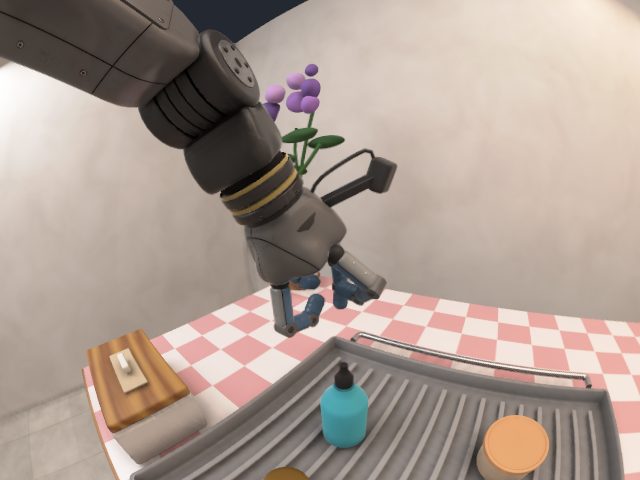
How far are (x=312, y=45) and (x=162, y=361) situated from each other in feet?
6.231

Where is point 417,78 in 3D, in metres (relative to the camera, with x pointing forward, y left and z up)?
(1.122, -0.520, 0.861)

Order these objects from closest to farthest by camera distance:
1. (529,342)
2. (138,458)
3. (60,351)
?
(138,458), (529,342), (60,351)

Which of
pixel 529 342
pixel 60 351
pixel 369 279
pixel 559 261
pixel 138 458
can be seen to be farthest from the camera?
pixel 60 351

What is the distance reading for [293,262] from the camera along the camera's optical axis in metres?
0.179

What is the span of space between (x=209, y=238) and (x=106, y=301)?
97.9cm

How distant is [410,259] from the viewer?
140.5 cm

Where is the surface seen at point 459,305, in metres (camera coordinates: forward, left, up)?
(0.790, -0.486, -0.228)

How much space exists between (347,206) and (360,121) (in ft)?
1.727

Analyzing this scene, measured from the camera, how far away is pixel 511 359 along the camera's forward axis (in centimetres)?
47.8

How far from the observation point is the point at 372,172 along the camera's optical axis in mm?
190

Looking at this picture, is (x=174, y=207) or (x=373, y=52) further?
(x=174, y=207)

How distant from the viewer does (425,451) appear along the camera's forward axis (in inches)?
12.12

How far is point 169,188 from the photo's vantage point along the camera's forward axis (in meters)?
1.656

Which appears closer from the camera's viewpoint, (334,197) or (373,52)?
(334,197)

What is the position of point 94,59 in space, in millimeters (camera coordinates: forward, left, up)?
(63, 101, 81)

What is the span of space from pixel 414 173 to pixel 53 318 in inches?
94.69

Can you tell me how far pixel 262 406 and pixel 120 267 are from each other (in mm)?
1582

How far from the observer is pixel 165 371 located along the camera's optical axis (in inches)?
15.37

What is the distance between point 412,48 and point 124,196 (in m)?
2.003

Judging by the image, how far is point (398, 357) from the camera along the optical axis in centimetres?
53.1

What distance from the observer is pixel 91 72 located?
6.8 centimetres

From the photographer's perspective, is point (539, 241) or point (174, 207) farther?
point (174, 207)
